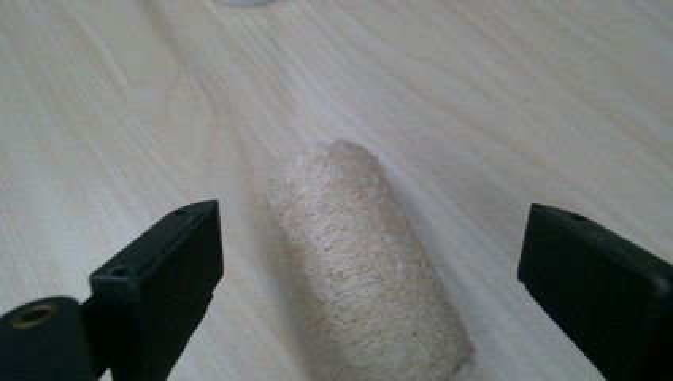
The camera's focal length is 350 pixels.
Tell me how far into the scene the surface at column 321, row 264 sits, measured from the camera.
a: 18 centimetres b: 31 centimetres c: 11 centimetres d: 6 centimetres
c: 11 centimetres
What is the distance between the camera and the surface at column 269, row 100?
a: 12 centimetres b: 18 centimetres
b: 18 centimetres
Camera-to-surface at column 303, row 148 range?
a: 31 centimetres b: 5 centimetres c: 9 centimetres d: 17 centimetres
d: 17 centimetres
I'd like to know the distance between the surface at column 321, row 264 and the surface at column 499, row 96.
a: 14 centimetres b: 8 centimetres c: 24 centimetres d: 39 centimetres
a: 14 centimetres
